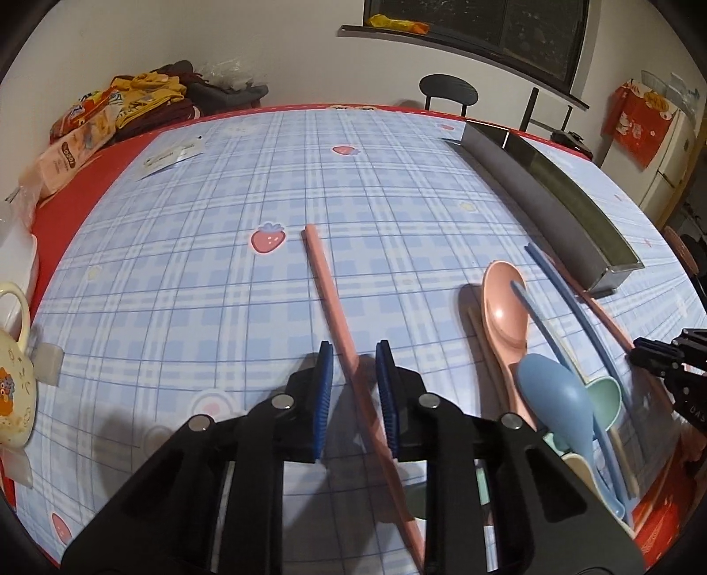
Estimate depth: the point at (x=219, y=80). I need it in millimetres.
Depth: 625 millimetres.
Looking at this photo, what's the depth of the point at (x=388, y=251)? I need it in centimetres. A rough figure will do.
The depth is 18 centimetres.
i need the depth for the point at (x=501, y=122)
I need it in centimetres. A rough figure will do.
Roughly 114 centimetres from the viewpoint.
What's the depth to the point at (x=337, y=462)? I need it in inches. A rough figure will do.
4 inches from the camera.
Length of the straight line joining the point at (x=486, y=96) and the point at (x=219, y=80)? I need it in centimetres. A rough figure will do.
Somewhere around 121 centimetres.
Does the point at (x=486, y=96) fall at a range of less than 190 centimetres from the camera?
Yes
